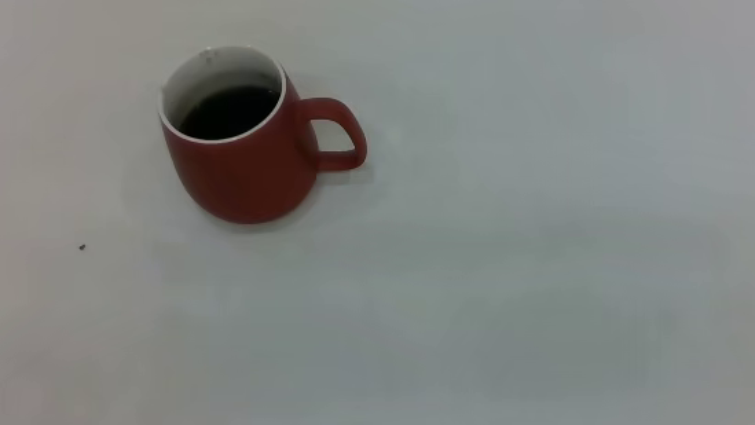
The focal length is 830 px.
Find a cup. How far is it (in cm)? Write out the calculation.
Pixel: (241, 154)
Edge pixels: (203, 51), (302, 202)
Size in pixels = √((302 − 203)² + (202 − 51)²) = 181 px
Actual size ≈ 11.7 cm
Distance from the camera = focal length × actual size / size in pixels = 830 × 11.7 / 181 = 53.7 cm
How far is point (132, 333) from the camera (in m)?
0.536
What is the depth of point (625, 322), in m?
0.529
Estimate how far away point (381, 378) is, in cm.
51.5
